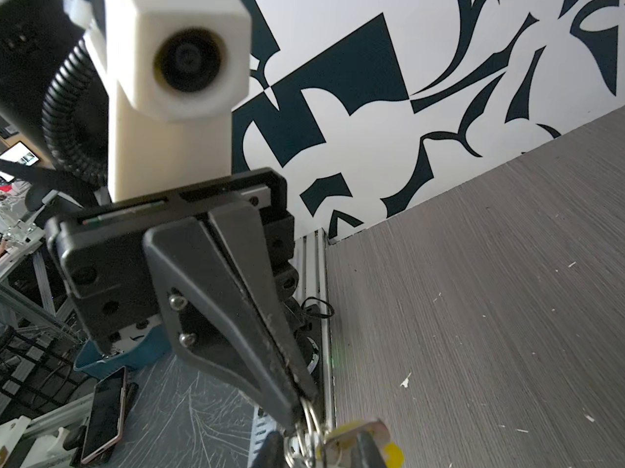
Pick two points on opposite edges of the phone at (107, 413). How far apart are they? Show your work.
True span ≈ 15.7 cm
Edges: (100, 454), (115, 371)
Span in pixels = √((115 - 100)² + (454 - 371)²) = 84 px
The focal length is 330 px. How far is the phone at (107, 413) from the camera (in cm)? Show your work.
Depth = focal length × true span / span in pixels = 330 × 15.7 / 84 = 61.7 cm
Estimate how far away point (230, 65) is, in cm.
10.0
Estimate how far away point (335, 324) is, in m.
0.535
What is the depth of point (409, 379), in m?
0.413
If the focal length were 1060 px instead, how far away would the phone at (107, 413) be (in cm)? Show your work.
Depth = focal length × true span / span in pixels = 1060 × 15.7 / 84 = 198.1 cm
